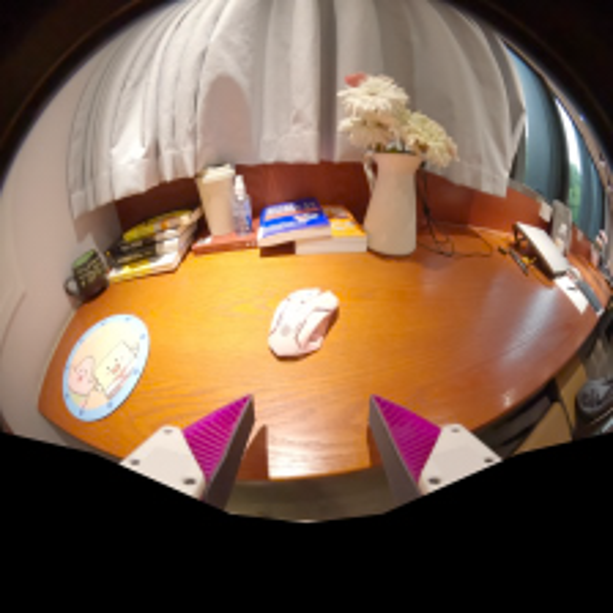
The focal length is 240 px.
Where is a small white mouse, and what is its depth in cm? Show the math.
Location: (302, 321)
Edges: (278, 312), (323, 332)
Apparent size = √((323 - 278)² + (332 - 312)²) = 49 px
Real size ≈ 6.0 cm
Depth = focal length · real size / apparent size = 240 · 6.0 / 49 = 29.4 cm
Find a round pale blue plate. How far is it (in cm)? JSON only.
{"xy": [127, 340], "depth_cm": 29.7}
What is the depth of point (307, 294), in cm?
32.3
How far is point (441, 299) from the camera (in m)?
0.365
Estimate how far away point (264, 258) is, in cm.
47.6
